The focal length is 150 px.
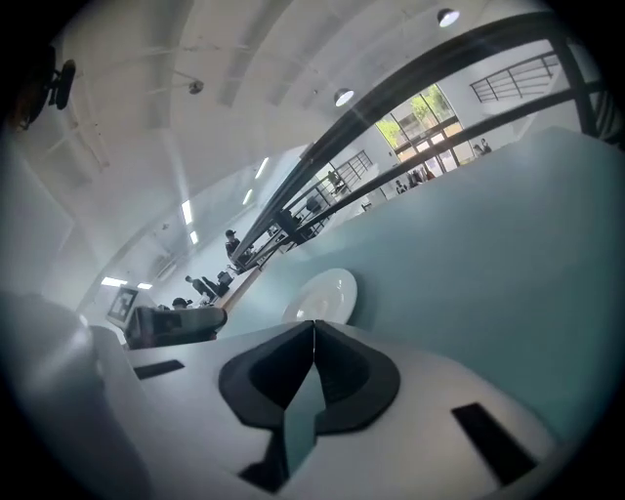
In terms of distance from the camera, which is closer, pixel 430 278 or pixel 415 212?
pixel 430 278

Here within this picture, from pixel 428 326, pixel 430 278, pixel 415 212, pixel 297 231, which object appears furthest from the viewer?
pixel 297 231

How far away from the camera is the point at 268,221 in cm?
95.0

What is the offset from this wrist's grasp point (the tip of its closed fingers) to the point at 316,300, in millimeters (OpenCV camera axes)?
(12, 44, 163)

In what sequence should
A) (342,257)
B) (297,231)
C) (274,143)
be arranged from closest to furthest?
(342,257) → (297,231) → (274,143)

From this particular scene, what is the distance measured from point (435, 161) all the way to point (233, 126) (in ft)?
26.87

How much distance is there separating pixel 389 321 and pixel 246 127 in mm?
4065

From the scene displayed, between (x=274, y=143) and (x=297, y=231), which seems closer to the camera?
(x=297, y=231)

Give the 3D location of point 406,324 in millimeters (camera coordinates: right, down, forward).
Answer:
(95, 78, 127)

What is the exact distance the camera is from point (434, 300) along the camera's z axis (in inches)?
4.83

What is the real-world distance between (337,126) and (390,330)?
1.812ft

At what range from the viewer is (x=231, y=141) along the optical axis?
2338 mm

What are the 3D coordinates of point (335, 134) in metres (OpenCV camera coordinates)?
(0.070, -0.381, 0.415)

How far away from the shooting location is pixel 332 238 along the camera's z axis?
45.0 cm

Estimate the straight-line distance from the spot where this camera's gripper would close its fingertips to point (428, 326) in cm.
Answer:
11.6

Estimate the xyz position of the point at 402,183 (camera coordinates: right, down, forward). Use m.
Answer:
(4.548, -3.393, 6.546)

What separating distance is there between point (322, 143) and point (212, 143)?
296.2 centimetres

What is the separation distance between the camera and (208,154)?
2.01 m

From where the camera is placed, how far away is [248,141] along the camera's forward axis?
102.59 inches

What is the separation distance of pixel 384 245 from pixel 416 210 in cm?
10.2

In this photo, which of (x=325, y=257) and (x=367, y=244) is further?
(x=325, y=257)

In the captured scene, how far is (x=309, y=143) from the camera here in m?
4.04

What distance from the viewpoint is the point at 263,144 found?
2.86 meters

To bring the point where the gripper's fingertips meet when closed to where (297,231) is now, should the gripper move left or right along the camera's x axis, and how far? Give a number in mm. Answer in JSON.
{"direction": "left", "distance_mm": 99}

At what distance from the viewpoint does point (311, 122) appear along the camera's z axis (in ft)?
14.08

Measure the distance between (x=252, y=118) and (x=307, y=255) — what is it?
413.0cm

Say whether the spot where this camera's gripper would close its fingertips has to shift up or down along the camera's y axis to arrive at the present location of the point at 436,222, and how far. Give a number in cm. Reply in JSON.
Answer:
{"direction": "up", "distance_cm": 9.5}
